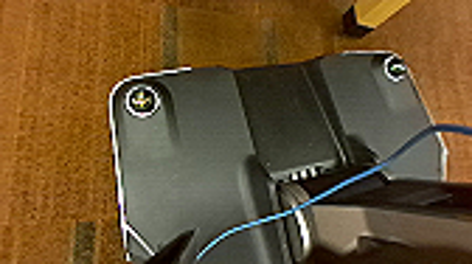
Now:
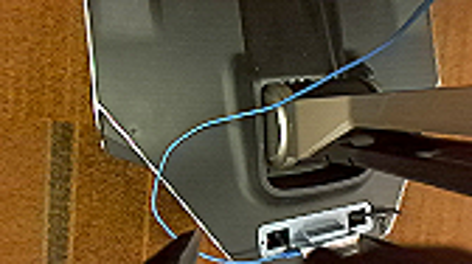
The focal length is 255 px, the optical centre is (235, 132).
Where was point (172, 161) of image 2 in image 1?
out of view
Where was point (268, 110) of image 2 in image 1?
[287, 215]
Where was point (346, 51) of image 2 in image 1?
[348, 136]
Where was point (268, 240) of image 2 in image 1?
out of view
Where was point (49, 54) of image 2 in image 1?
[75, 159]
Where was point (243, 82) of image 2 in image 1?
[258, 183]
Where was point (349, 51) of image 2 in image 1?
[351, 136]
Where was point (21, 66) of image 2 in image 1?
[49, 173]
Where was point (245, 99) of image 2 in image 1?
[262, 200]
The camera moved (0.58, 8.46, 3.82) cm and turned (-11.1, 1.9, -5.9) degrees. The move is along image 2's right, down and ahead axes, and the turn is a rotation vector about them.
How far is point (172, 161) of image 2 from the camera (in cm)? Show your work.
Match in image 1: out of view, so can't triangulate
Estimated depth ~ 37.7 cm
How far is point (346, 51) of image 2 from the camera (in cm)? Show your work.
Match in image 1: (348, 136)
Lens distortion: small
Corrected for the turn = (348, 136) rotated by (11.1, -1.9, 5.9) degrees = (341, 98)
Parallax in y = 98 - 51 = 47 px
Pixels from centre = 98 - 132 = -34 px
Depth = (focal length * move down - pixels from centre * move ahead) / parallax = (255 * 8.46 - (-34) * 3.82) / 47 = (2157.3 - (-129.88)) / 47 = 2287.18 / 47 = 48.7 cm
